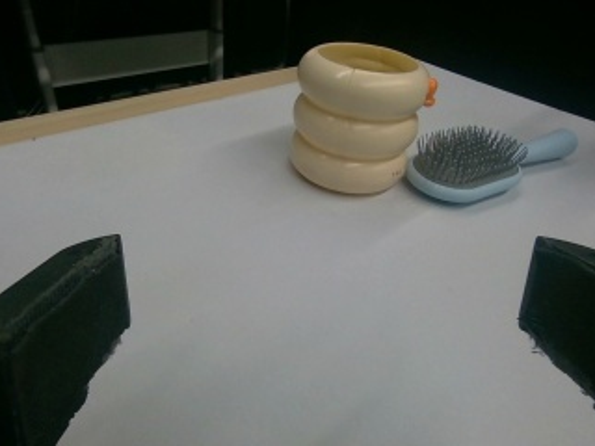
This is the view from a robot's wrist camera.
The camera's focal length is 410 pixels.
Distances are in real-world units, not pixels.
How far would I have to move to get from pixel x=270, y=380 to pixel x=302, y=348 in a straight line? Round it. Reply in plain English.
About 1 in apart.
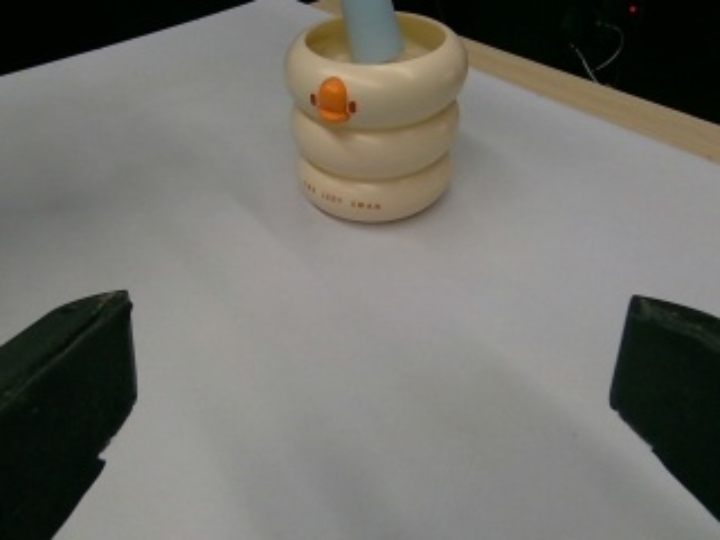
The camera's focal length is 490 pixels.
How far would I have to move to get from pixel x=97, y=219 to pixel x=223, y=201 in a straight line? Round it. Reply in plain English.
About 3 in apart.
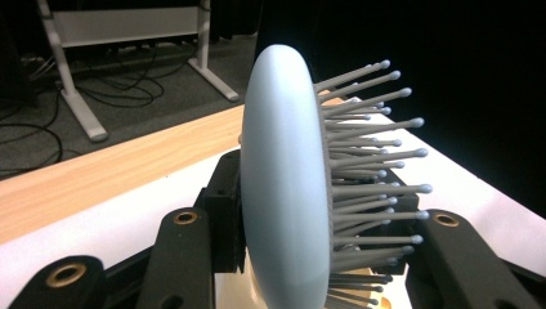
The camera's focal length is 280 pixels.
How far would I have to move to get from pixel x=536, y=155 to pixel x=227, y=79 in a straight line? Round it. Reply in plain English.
About 60 in apart.
